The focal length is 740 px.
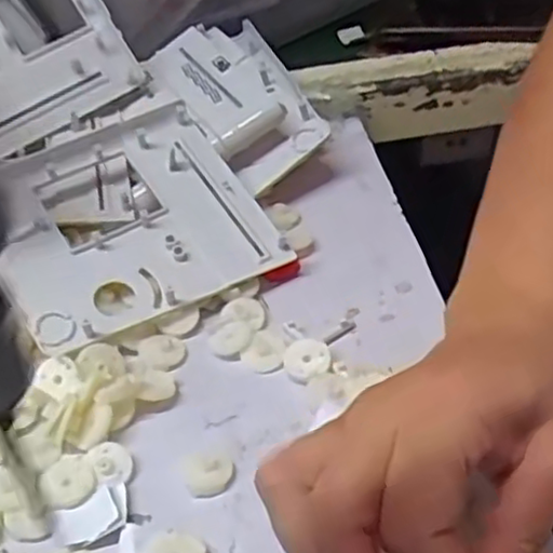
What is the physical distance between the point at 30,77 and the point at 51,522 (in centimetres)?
29.1

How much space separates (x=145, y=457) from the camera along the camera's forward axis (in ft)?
1.084

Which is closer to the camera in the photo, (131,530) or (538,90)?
(131,530)

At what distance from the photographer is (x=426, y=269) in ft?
1.352

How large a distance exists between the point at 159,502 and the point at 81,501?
0.033 m

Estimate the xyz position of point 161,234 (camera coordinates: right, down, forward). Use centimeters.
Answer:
(-6.2, -2.2, 40.9)

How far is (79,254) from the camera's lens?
0.398m

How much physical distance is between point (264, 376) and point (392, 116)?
11.01 inches

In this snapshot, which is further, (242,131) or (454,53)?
(454,53)

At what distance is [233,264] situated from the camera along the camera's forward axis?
15.81 inches

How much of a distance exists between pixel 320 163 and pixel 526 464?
0.307 metres

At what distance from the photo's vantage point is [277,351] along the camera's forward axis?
0.368 meters

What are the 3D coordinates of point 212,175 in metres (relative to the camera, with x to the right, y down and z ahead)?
(-0.037, -0.057, 0.441)

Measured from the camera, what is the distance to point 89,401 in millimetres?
344

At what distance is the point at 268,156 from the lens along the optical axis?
1.518ft

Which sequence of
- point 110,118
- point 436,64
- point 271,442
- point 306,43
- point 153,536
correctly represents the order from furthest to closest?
1. point 306,43
2. point 436,64
3. point 110,118
4. point 271,442
5. point 153,536

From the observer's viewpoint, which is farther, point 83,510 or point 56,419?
point 56,419

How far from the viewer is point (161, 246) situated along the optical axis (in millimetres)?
405

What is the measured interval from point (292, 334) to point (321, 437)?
0.444ft

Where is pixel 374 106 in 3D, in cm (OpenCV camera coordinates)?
(7.2, -12.2, 55.9)

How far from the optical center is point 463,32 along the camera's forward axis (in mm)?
609

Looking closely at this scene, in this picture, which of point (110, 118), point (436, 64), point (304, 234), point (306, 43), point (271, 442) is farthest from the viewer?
point (306, 43)

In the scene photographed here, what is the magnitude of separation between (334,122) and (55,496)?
0.333m
